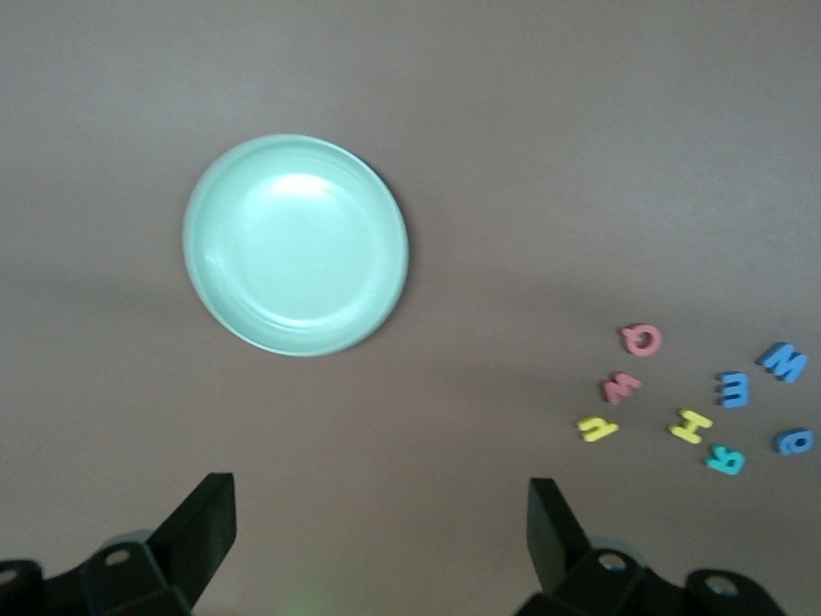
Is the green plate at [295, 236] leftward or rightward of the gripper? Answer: left
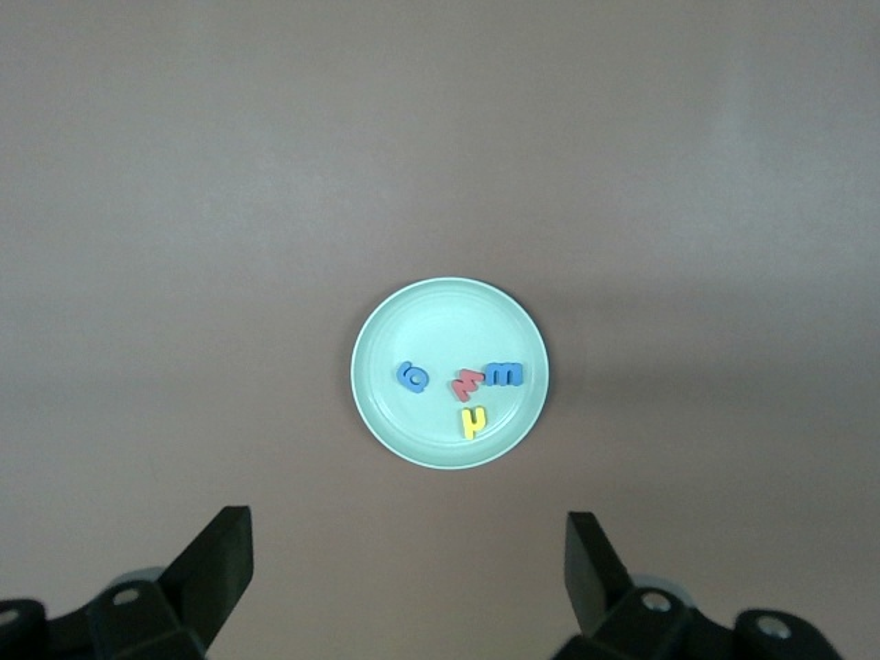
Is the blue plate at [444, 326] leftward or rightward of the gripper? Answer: right
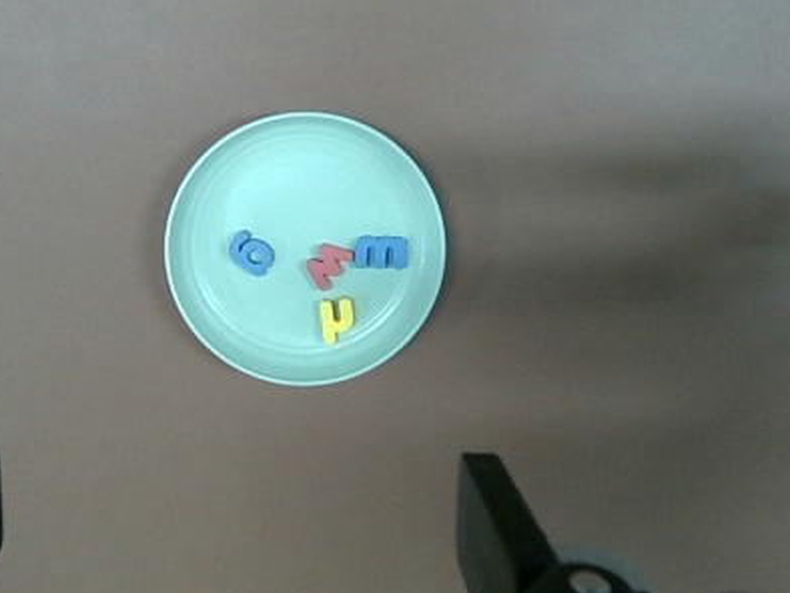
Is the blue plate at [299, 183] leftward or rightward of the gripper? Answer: right
